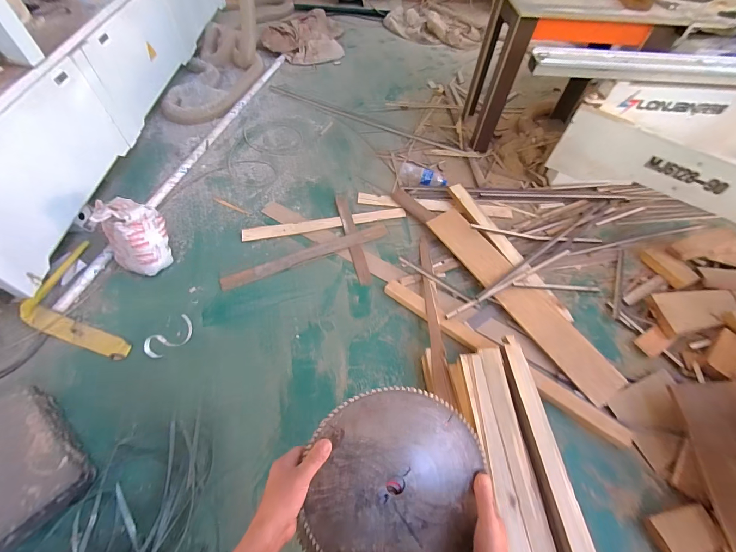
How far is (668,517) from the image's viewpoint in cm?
117.5

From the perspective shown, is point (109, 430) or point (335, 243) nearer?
point (109, 430)

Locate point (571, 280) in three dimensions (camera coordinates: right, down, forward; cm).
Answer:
(111.4, 2.2, 177.0)

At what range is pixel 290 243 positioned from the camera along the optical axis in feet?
5.897

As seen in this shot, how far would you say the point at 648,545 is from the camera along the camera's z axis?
114.7 centimetres

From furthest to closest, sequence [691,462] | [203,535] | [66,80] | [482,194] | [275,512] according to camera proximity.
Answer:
[482,194]
[66,80]
[691,462]
[203,535]
[275,512]

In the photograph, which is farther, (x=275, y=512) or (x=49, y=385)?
(x=49, y=385)

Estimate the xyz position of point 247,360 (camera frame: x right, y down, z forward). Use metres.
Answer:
(-0.540, 0.377, 1.447)

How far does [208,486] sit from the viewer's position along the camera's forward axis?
45.59 inches

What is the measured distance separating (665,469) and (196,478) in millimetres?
1764

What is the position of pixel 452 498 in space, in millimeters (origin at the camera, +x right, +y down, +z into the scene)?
(130, 343, 499)

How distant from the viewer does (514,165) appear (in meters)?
2.224

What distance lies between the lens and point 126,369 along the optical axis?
1.346 meters

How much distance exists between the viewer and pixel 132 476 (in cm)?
115.4

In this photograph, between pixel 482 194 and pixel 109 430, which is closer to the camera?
pixel 109 430

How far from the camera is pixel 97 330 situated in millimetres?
1426

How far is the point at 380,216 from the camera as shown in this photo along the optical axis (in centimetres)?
192.6

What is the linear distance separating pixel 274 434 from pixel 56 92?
1728mm

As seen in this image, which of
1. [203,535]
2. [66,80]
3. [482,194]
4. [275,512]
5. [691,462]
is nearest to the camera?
[275,512]

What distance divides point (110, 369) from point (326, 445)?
1311 mm

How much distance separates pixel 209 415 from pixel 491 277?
55.64 inches

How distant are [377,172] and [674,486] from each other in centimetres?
207.3

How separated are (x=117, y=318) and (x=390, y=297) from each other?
1.259 metres
